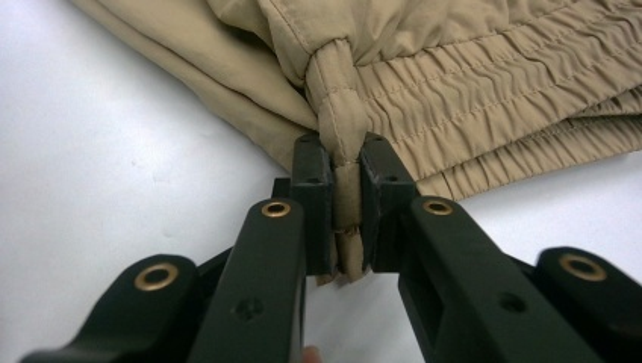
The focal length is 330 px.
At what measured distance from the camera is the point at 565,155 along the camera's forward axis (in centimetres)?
15.6

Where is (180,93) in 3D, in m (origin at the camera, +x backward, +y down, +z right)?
(-0.135, -0.037, -0.058)

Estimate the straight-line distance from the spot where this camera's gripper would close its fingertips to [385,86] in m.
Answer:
0.05

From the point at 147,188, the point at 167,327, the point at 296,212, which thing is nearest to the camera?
the point at 167,327

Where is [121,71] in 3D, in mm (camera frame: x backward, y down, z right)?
(-137, -46, -83)

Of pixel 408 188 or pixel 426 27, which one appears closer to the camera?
pixel 408 188

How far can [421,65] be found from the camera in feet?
0.47

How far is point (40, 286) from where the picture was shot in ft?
0.31

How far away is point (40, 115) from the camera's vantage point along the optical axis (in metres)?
0.12

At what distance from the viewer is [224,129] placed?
0.413 feet

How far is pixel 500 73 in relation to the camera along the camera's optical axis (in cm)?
14.7

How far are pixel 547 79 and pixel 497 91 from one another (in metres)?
0.03

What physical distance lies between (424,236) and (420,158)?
6.6cm

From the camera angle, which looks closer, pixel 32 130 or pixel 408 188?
pixel 408 188

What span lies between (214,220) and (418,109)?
0.09m

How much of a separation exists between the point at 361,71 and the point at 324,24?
3.9 centimetres

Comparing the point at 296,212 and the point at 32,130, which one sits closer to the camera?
the point at 296,212

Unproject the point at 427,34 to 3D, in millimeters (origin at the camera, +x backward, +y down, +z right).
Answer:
(-145, -66, 47)

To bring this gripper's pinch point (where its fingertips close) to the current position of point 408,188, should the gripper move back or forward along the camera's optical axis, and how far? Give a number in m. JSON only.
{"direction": "back", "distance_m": 0.026}

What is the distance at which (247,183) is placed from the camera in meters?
0.12

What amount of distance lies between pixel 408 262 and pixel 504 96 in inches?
4.17

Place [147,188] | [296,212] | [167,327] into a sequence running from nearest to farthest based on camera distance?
[167,327] < [296,212] < [147,188]

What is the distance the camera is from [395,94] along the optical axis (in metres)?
0.14

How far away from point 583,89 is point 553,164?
0.122 ft

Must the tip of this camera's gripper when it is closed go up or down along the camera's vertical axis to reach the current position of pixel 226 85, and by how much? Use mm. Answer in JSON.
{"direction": "up", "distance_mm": 28}

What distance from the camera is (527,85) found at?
5.90 inches

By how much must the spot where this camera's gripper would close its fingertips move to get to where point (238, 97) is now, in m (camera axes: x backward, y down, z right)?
(-0.007, -0.025, -0.033)
